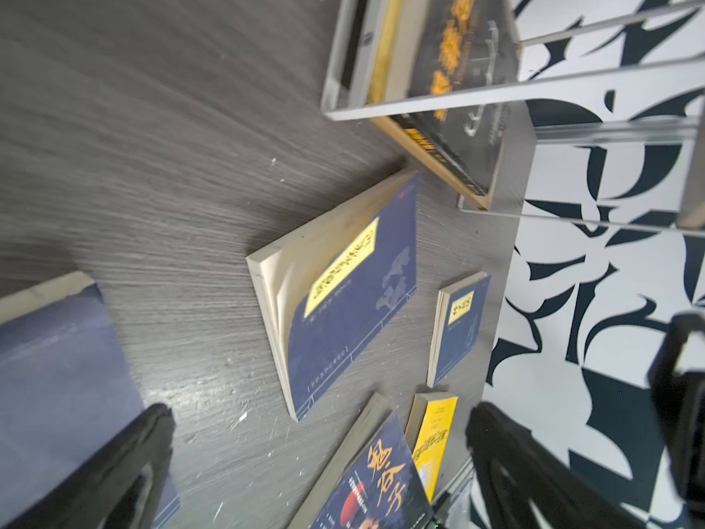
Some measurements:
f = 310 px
Query: Tell me if the yellow title label at (360, 248) is further right than the fingers. Yes or no?
Result: Yes
Query: Determine if the yellow cartoon book at (432, 414) is positioned left of the end effector. Yes or no?
Result: No
